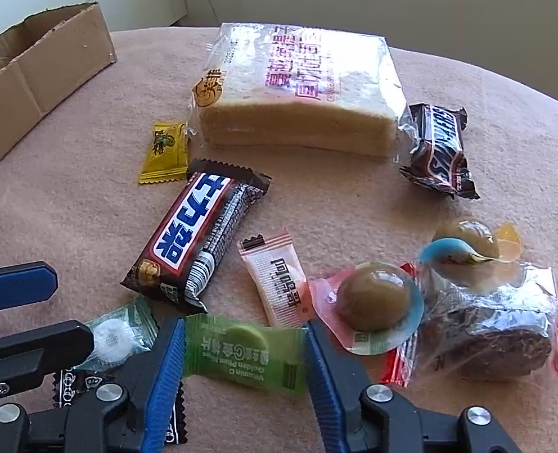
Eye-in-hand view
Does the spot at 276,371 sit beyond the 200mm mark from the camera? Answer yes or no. no
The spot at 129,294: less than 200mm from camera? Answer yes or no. yes
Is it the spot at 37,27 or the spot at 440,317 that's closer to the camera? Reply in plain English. That would be the spot at 440,317.
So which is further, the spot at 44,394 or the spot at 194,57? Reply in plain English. The spot at 194,57 is farther.
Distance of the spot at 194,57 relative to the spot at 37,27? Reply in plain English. 228mm
